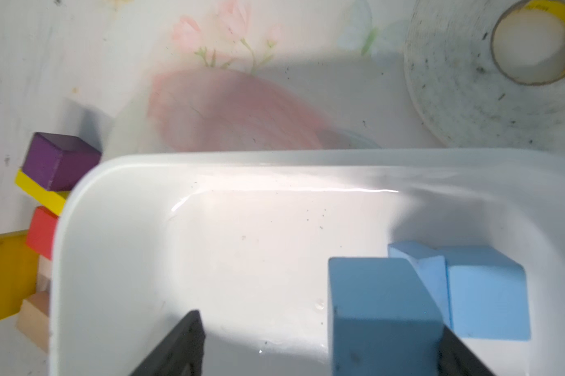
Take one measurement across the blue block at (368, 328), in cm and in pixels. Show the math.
Physical span ~ 2.9 cm
Opposite edges: (328, 328), (442, 328)
Span in the image = 442 - 328 = 114 px
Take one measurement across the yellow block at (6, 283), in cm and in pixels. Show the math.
Physical span ~ 6.1 cm
Opposite edges: (4, 318), (11, 232)
Span in the image = sqrt((11 - 4)**2 + (318 - 232)**2) = 86 px
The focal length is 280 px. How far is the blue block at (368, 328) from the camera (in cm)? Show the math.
Depth = focal length * physical span / span in the image = 280 * 2.9 / 114 = 7.1 cm
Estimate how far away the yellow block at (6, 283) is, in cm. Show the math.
Depth = focal length * physical span / span in the image = 280 * 6.1 / 86 = 19.9 cm
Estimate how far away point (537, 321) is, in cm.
13.7
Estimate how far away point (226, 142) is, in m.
0.18
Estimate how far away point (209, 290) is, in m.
0.18
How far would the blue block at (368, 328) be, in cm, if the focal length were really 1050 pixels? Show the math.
Depth = focal length * physical span / span in the image = 1050 * 2.9 / 114 = 26.7 cm
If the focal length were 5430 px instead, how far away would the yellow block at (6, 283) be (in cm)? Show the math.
Depth = focal length * physical span / span in the image = 5430 * 6.1 / 86 = 385.2 cm
